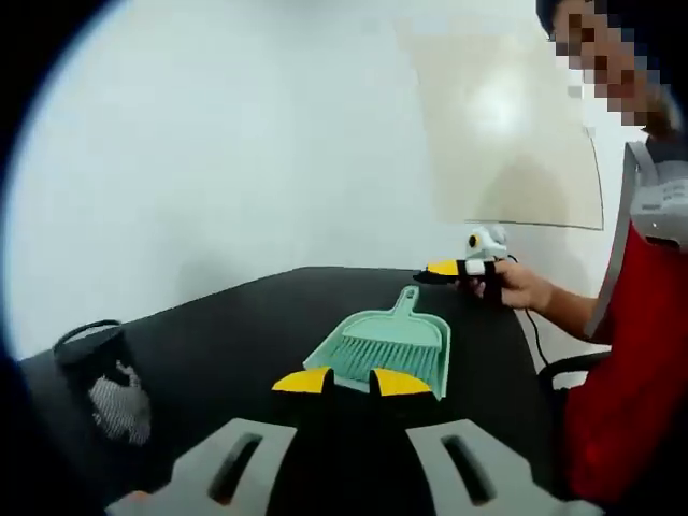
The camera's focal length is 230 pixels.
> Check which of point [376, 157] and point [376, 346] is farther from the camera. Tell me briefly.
I think point [376, 157].
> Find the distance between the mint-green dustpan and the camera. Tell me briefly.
About 25.2 centimeters from the camera.
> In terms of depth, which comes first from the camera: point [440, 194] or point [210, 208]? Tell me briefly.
It's point [210, 208].
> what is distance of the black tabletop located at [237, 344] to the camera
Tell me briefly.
It's 28.2 centimeters away.
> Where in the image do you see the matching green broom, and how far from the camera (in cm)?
[371, 356], 23.6 centimeters
